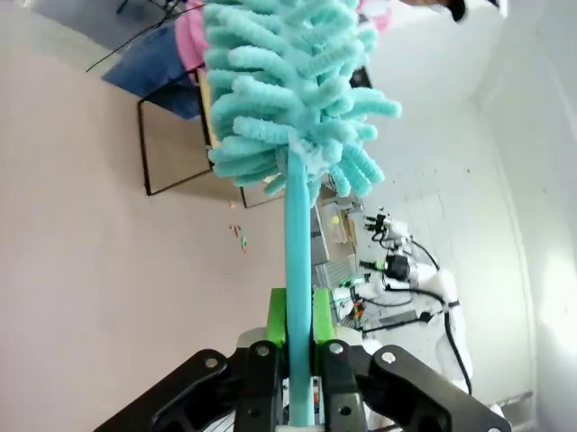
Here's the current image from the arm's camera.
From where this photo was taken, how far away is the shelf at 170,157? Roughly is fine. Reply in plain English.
The shelf at 170,157 sits about 65 cm away.
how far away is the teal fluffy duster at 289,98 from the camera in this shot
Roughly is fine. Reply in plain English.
Looks like 12 cm.
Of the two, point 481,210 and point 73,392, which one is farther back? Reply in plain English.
I think point 481,210.
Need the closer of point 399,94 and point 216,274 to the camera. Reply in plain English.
Point 216,274, by the look of it.
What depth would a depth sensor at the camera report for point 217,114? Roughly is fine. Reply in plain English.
12 cm or so.
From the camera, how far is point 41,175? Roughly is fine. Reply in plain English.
Its depth is about 35 cm.
